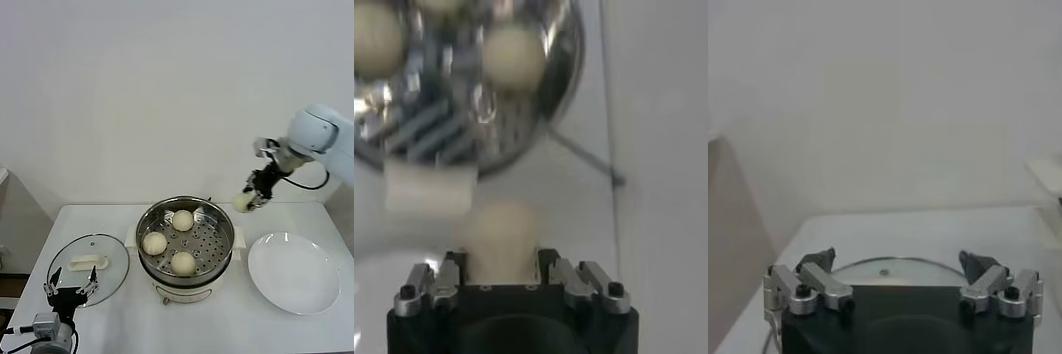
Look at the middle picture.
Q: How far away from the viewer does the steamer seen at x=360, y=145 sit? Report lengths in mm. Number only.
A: 307
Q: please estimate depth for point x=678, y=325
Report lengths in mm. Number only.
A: 554
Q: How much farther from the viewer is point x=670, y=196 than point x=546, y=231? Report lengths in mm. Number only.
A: 83
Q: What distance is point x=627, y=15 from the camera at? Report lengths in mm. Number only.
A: 649
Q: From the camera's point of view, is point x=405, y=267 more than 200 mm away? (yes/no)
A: Yes
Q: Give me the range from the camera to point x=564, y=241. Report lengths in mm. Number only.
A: 524
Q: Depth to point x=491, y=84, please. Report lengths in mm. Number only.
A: 380
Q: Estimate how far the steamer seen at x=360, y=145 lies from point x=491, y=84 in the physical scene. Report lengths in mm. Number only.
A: 167
